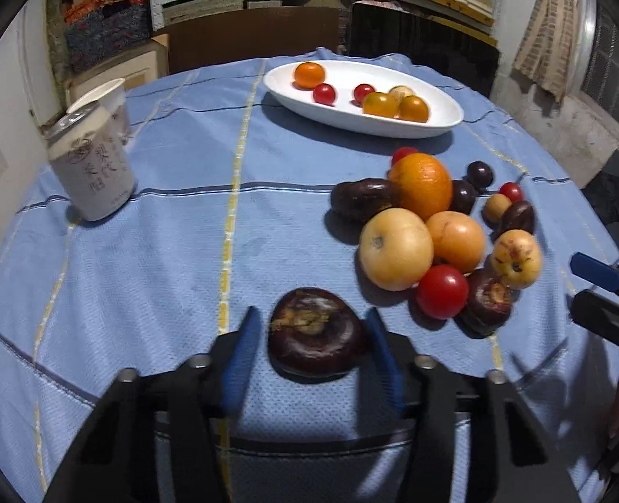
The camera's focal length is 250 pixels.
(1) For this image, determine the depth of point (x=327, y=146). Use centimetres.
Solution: 21.9
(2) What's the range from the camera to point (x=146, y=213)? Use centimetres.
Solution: 16.5
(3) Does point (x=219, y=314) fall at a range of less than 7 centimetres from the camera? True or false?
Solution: False
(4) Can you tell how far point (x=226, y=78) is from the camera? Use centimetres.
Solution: 35.9
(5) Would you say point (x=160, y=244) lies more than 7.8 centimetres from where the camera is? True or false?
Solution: True
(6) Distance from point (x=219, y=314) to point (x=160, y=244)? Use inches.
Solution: 2.7
